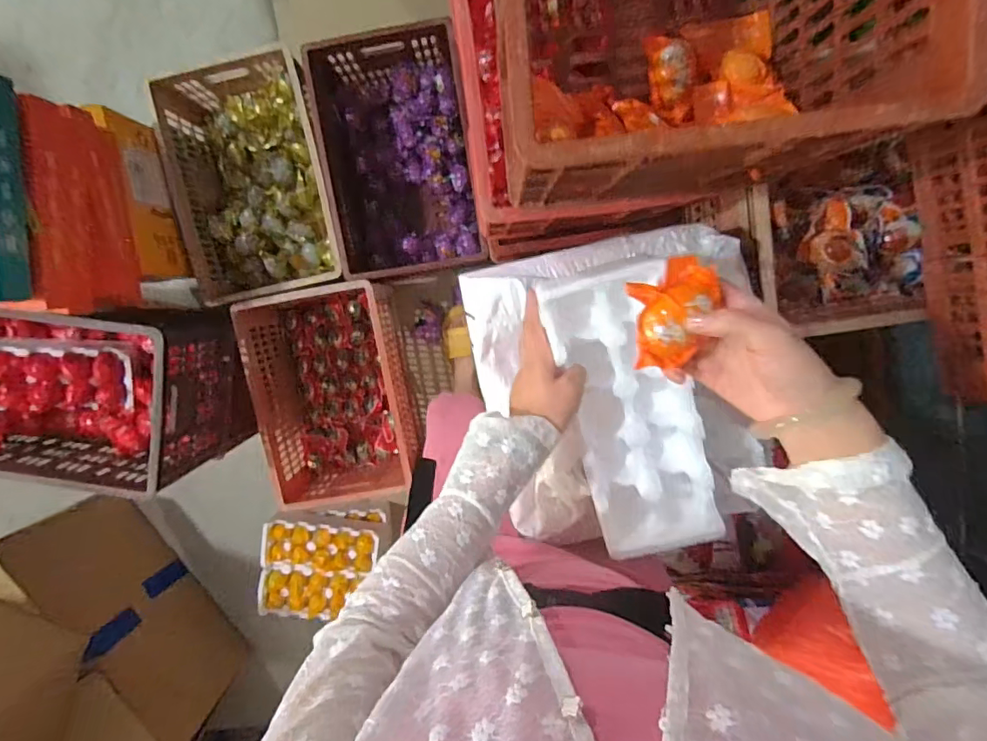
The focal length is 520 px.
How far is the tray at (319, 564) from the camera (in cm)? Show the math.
Endpoints: (260, 556), (378, 556)
True size: about 29.9 cm
Size in the image = 378 - 260 = 118 px
Depth = focal length * true size / size in the image = 520 * 29.9 / 118 = 131.8 cm
